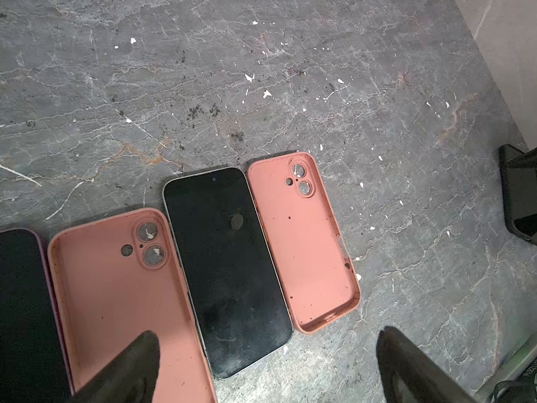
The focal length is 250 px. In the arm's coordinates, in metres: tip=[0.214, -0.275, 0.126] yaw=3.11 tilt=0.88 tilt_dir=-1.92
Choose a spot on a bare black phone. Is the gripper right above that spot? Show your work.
Bare black phone: at (226, 264)
Spot straight below the gripper: (214, 327)
Gap right in the picture ≈ 0.006 m
Gap up in the picture ≈ 0.043 m
Picture right, in the arm's axes = (cos(yaw), sin(yaw)) = (cos(3.11), sin(3.11)) = (-1.000, 0.032)
Picture up, in the arm's axes = (-sin(yaw), cos(yaw)) = (-0.032, -1.000)
Move = gap right · picture right + gap up · picture up = 0.006 · (-1.000, 0.032) + 0.043 · (-0.032, -1.000) = (-0.007, -0.043) m
New position = tip + move = (0.214, -0.275) + (-0.007, -0.043) = (0.207, -0.318) m
Length of the move = √((-0.007)² + (-0.043)²) = 0.044 m
Lined up (within 0.02 m)? 0.044 ≥ 0.02, so no
